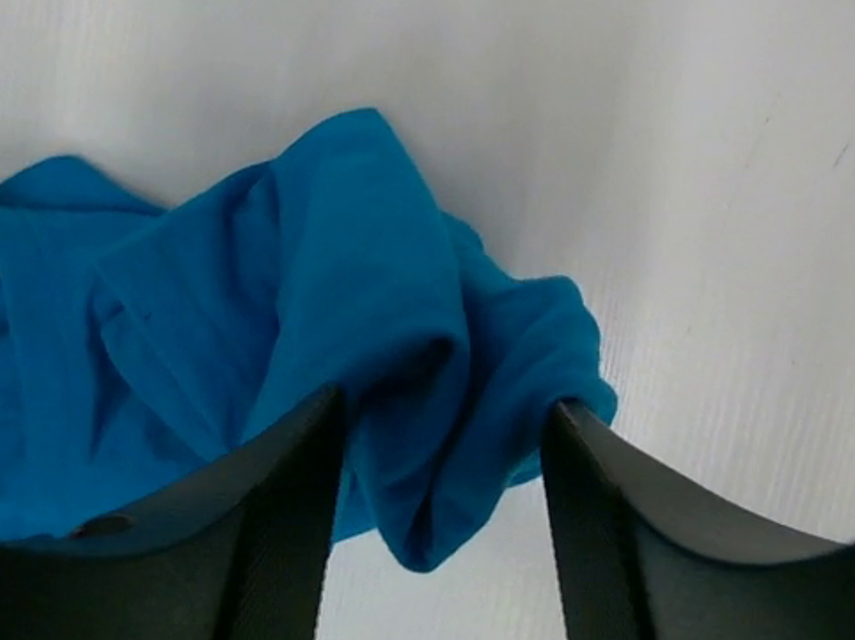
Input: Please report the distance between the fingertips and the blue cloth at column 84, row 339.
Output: 5.6 inches.
